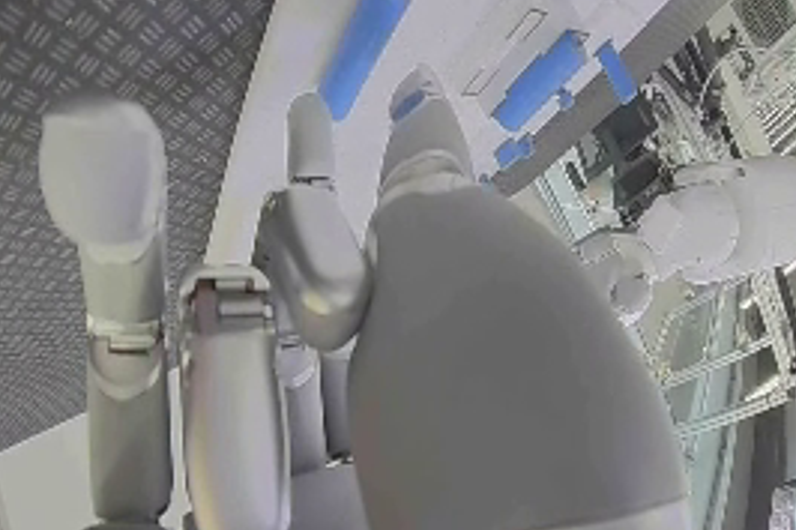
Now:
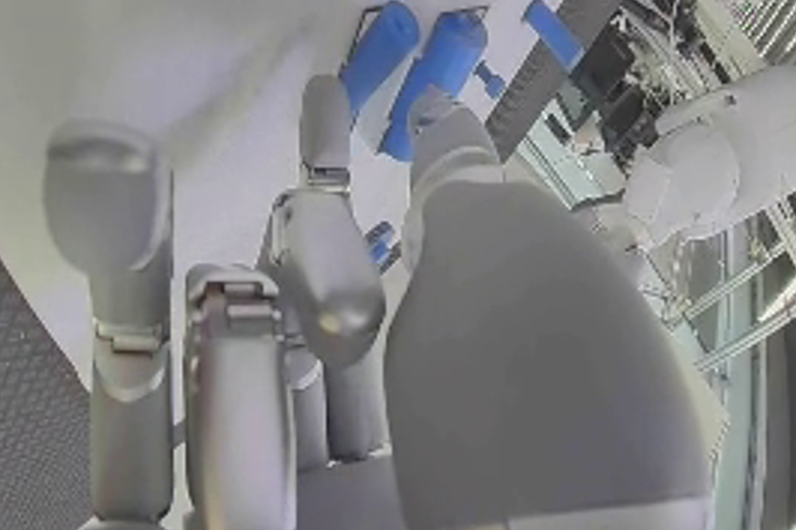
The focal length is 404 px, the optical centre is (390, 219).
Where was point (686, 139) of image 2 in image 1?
[699, 194]
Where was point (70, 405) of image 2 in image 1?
[182, 251]
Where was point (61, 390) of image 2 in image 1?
[187, 230]
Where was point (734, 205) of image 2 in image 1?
[730, 260]
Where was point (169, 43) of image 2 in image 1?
out of view
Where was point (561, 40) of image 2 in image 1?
[620, 77]
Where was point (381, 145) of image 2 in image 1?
[493, 108]
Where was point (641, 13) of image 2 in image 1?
[674, 83]
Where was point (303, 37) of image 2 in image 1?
[487, 6]
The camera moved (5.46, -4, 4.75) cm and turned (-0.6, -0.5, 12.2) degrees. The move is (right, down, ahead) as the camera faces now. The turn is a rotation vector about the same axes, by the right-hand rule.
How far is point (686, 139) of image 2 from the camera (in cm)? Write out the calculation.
Match in image 1: (699, 194)
Lens distortion: too large to triangulate
Depth: about 32.8 cm
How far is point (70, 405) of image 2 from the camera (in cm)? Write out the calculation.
Match in image 1: (182, 251)
Lens distortion: too large to triangulate
Depth: about 15.9 cm
